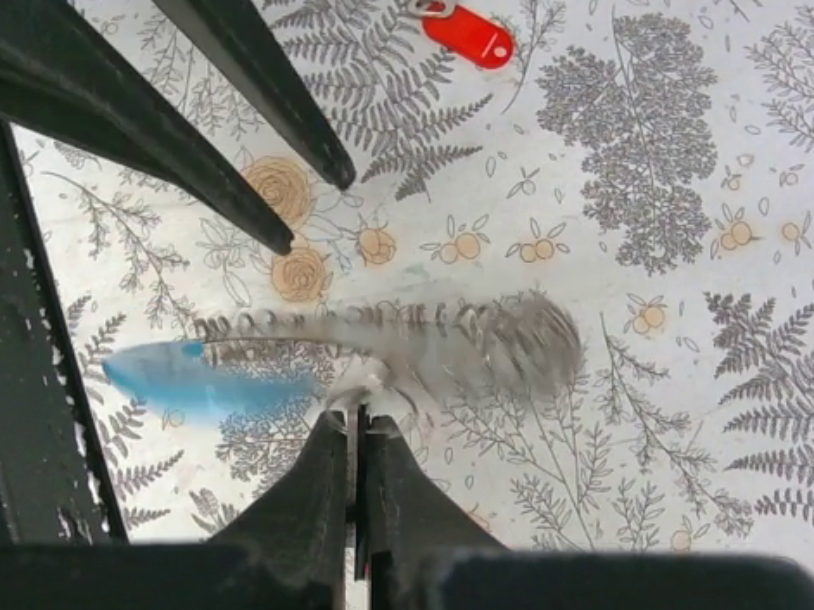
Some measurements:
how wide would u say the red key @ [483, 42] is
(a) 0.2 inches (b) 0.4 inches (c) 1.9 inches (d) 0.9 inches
d
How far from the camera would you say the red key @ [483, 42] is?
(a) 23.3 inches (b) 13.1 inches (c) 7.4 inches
b
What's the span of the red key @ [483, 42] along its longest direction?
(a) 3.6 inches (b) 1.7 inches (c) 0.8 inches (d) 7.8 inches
b
